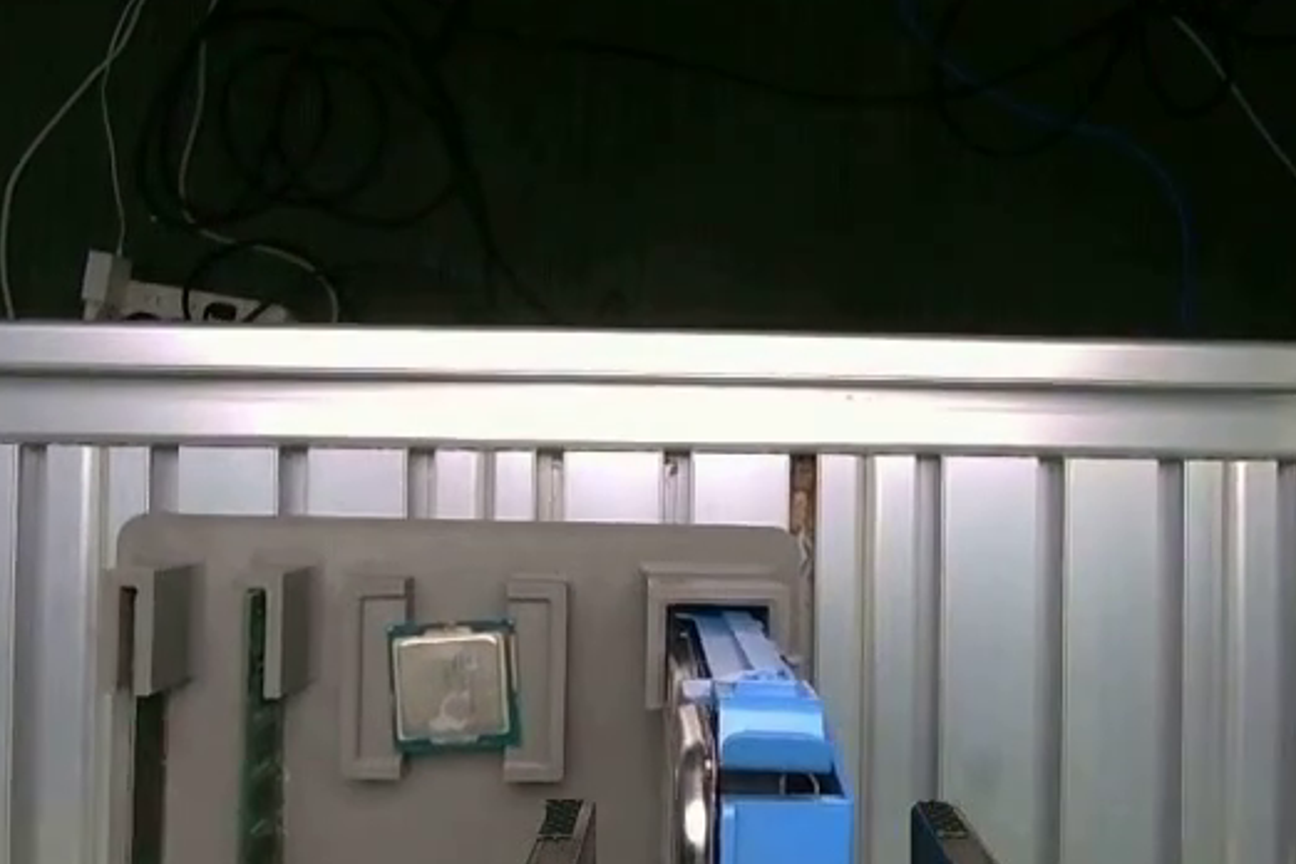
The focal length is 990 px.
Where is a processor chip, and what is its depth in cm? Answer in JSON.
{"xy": [453, 684], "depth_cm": 28.5}
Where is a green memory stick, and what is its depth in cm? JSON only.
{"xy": [261, 768], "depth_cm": 27.9}
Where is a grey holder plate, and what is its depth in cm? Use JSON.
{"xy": [584, 567], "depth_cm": 29.9}
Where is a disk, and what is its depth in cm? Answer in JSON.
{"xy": [763, 785], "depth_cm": 15.1}
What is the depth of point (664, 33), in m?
1.148
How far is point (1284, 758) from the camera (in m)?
0.316
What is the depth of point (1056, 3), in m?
1.166
